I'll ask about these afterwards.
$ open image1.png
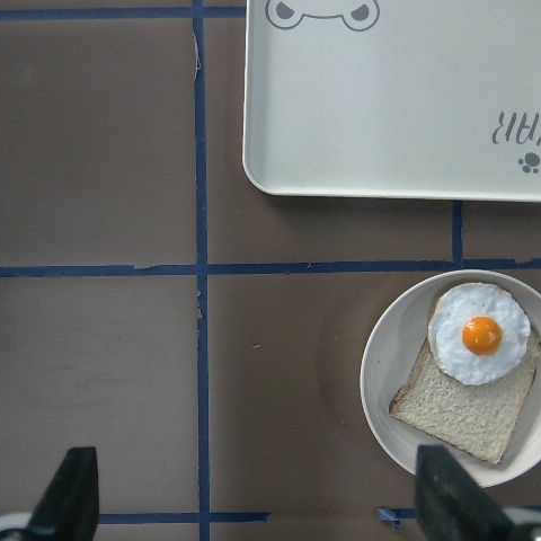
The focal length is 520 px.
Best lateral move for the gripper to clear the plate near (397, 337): left.
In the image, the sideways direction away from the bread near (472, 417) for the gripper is left.
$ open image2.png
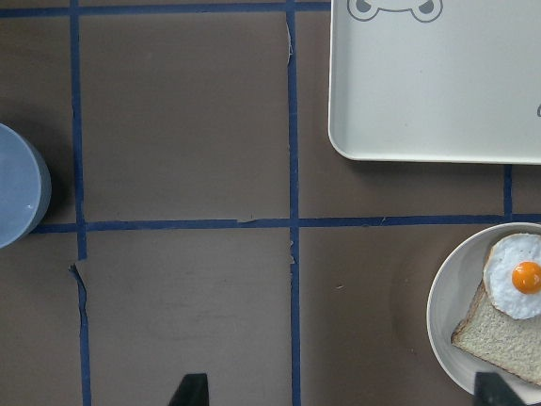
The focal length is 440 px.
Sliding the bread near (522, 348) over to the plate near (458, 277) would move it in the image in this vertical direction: up.
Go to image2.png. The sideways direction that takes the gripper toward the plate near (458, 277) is right.
